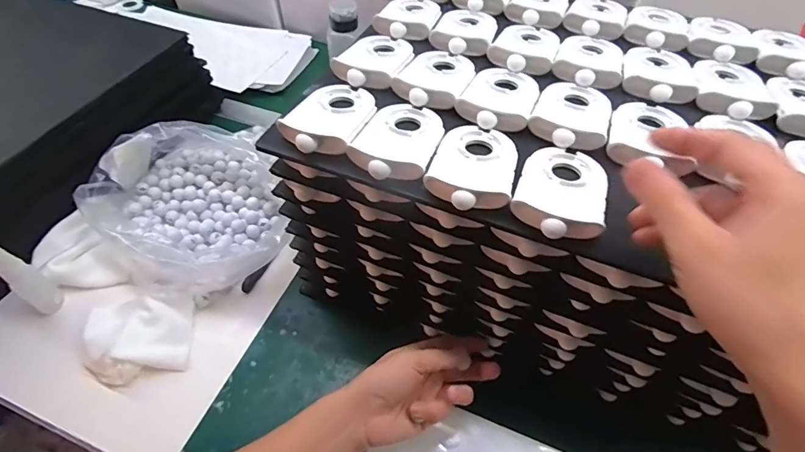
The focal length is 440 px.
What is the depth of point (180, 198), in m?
0.48
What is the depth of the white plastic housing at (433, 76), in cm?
38.1
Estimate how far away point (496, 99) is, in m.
0.36
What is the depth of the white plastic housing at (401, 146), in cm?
33.0
